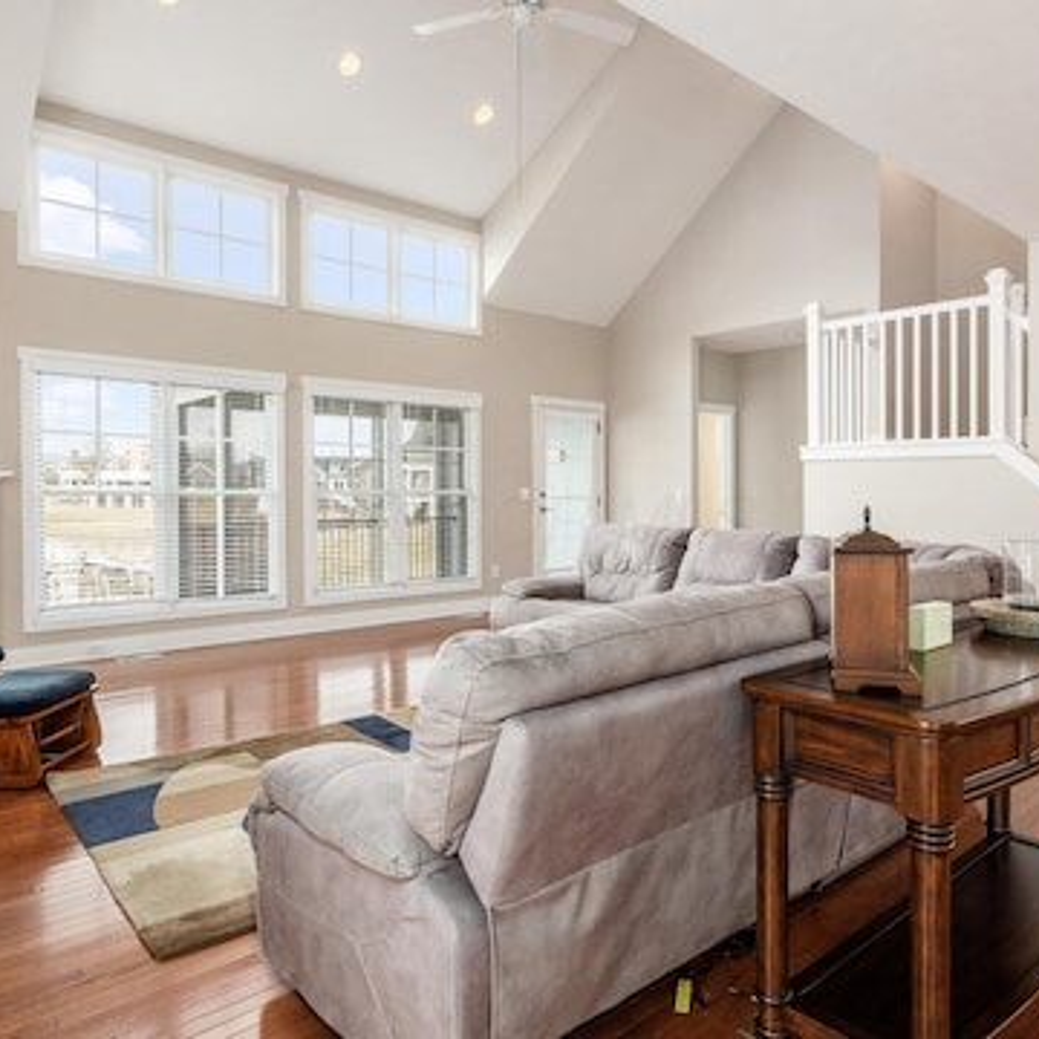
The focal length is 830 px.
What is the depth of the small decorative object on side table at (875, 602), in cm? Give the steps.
Edge pixels: (865, 506), (877, 691)
Real span ≈ 35.5 cm
Span in the image = √((877 − 865)² + (691 − 506)²) = 185 px
Depth = focal length × real span ÷ span in the image = 830 × 35.5 ÷ 185 = 159.3 cm
